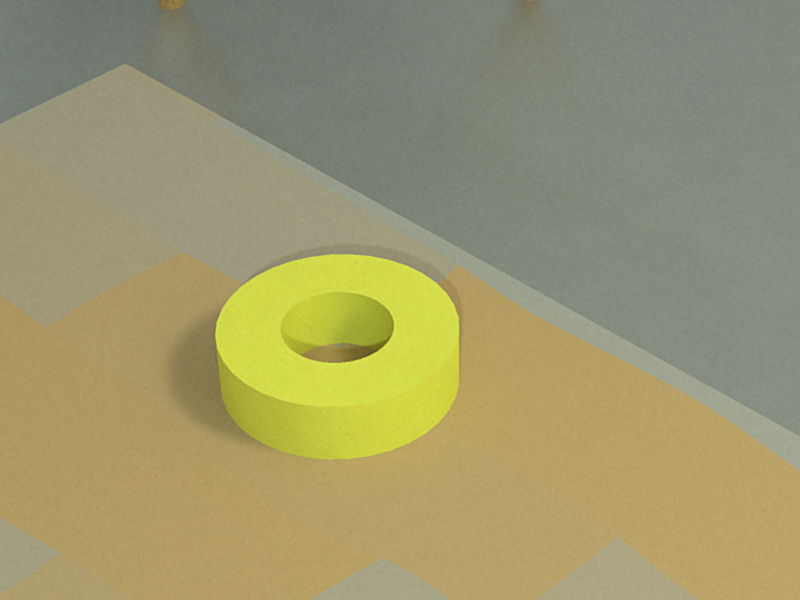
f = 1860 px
Of point (387, 195) and point (302, 382), is the latter farther from the camera? (yes/no)
No.
Roughly how much farther back than point (338, 313) is point (791, 401)?
About 0.9 metres.
Distance of point (262, 415) from the lens?
About 0.5 metres.
What distance is there between point (387, 195) and point (791, 401)?
About 0.4 metres.
